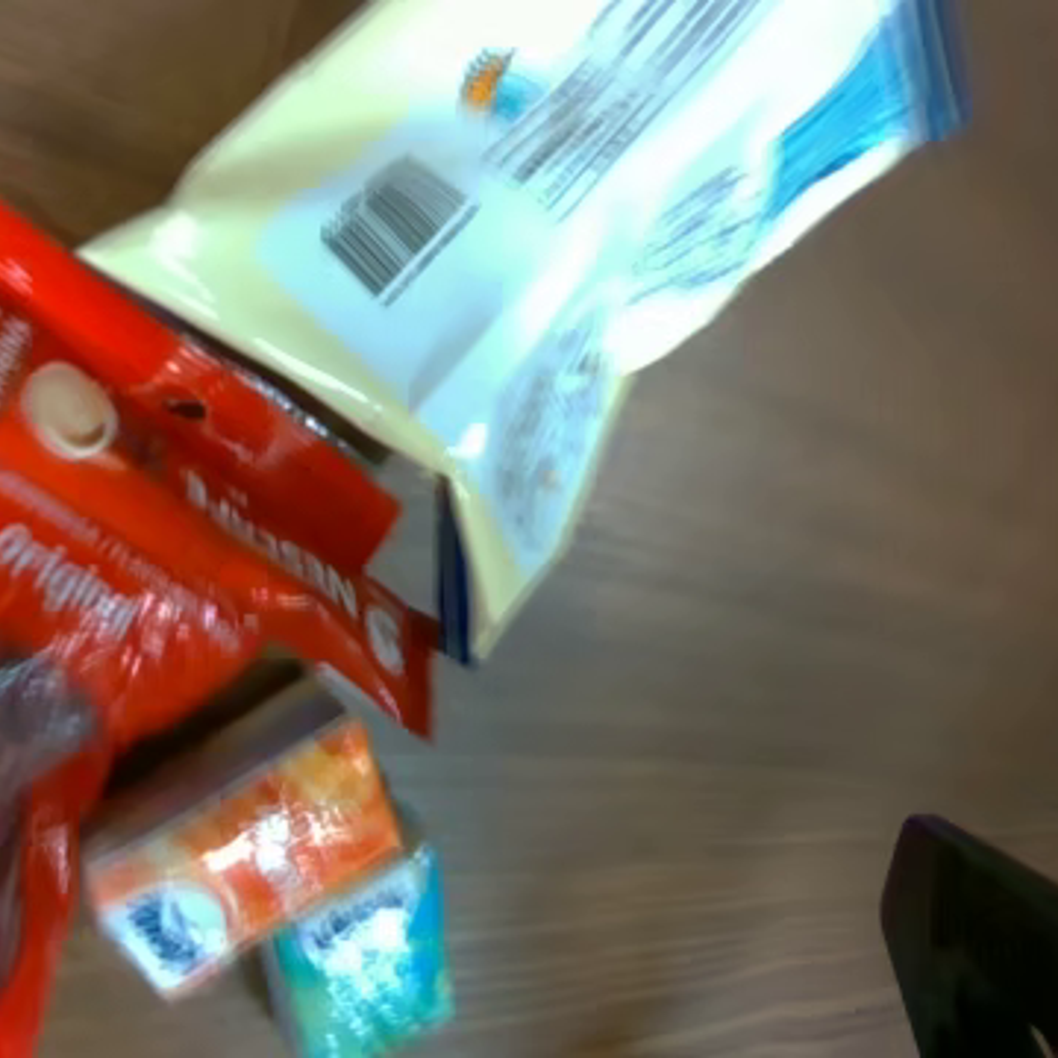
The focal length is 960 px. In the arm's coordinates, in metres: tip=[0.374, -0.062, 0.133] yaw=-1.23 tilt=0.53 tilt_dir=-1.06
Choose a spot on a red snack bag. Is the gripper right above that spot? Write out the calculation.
Red snack bag: at (13, 606)
Where the gripper would land: (137, 541)
Gap right in the image ~ -0.023 m
Gap up in the image ~ -0.008 m
Image right, in the arm's axes = (cos(yaw), sin(yaw)) = (cos(-1.23), sin(-1.23)) = (0.334, -0.942)
Image up, in the arm's axes = (-sin(yaw), cos(yaw)) = (0.942, 0.334)
Move = gap right * image right + gap up * image up = -0.023 * (0.334, -0.942) + (-0.008) * (0.942, 0.334) = (-0.015, 0.019) m
Goal = tip + move = (0.374, -0.062) + (-0.015, 0.019) = (0.359, -0.043) m
Length of the move = sqrt((-0.015)**2 + 0.019**2) = 0.024 m
Lined up (within 0.02 m)? 0.024 >= 0.02, so no
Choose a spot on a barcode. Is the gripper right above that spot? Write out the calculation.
Barcode: at (392, 218)
Where the gripper would land: (137, 541)
Gap right in the image ~ 0.051 m
Gap up in the image ~ 0.056 m
Image right, in the arm's axes = (cos(yaw), sin(yaw)) = (cos(-1.23), sin(-1.23)) = (0.334, -0.942)
Image up, in the arm's axes = (-sin(yaw), cos(yaw)) = (0.942, 0.334)
Move = gap right * image right + gap up * image up = 0.051 * (0.334, -0.942) + 0.056 * (0.942, 0.334) = (0.070, -0.029) m
Goal = tip + move = (0.374, -0.062) + (0.070, -0.029) = (0.444, -0.091) m
Length of the move = sqrt(0.070**2 + (-0.029)**2) = 0.076 m
Lined up (within 0.02 m)? 0.076 >= 0.02, so no
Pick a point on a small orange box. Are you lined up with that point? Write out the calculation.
Small orange box: at (248, 833)
Where the gripper would land: (137, 541)
Gap right in the image ~ 0.022 m
Gap up in the image ~ -0.083 m
Image right, in the arm's axes = (cos(yaw), sin(yaw)) = (cos(-1.23), sin(-1.23)) = (0.334, -0.942)
Image up, in the arm's axes = (-sin(yaw), cos(yaw)) = (0.942, 0.334)
Move = gap right * image right + gap up * image up = 0.022 * (0.334, -0.942) + (-0.083) * (0.942, 0.334) = (-0.071, -0.048) m
Goal = tip + move = (0.374, -0.062) + (-0.071, -0.048) = (0.303, -0.110) m
Length of the move = sqrt((-0.071)**2 + (-0.048)**2) = 0.086 m
Lined up (within 0.02 m)? 0.086 >= 0.02, so no
